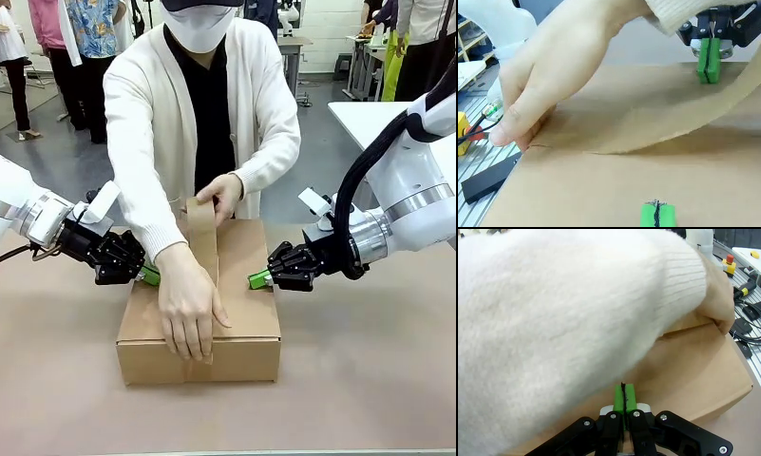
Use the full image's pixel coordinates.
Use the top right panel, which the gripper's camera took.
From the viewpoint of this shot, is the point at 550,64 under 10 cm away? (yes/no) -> No
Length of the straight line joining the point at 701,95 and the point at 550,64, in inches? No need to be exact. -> 5 in
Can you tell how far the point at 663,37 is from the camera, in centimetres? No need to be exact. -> 66 cm
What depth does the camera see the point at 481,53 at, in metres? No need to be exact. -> 3.23 m
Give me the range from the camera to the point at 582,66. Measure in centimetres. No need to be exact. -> 21 cm
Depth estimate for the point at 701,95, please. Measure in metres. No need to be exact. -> 0.25 m
